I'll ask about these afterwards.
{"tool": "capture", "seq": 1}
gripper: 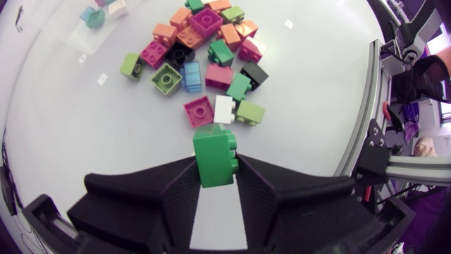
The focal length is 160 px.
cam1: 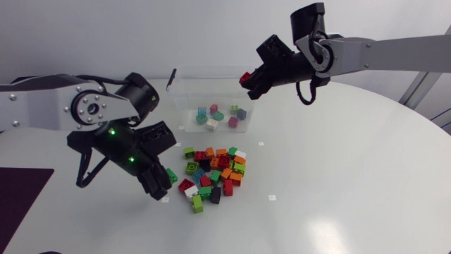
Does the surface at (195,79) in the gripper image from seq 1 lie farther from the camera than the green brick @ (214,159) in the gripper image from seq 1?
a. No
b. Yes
b
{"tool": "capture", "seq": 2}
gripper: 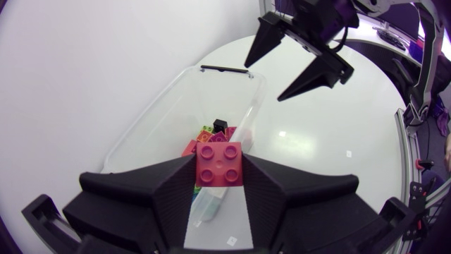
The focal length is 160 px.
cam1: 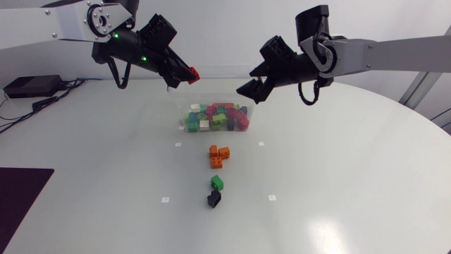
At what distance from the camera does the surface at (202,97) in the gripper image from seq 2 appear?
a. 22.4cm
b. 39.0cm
b
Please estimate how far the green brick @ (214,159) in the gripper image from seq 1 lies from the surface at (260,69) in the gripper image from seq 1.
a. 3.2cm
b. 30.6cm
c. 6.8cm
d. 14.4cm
d
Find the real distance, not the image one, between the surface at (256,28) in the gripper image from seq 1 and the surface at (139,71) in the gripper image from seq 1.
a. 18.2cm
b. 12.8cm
a
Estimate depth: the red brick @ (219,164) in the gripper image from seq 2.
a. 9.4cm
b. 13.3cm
a
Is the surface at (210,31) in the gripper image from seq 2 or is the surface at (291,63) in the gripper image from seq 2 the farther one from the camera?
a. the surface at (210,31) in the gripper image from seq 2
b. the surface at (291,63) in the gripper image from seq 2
a
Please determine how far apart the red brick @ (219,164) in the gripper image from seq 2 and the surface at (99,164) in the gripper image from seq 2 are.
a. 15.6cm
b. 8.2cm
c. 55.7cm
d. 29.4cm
c
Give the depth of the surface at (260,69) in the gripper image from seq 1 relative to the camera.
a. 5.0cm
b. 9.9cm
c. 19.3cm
c
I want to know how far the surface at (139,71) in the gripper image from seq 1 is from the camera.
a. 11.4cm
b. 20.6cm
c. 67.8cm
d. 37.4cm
b
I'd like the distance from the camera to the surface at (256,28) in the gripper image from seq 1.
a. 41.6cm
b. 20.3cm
b
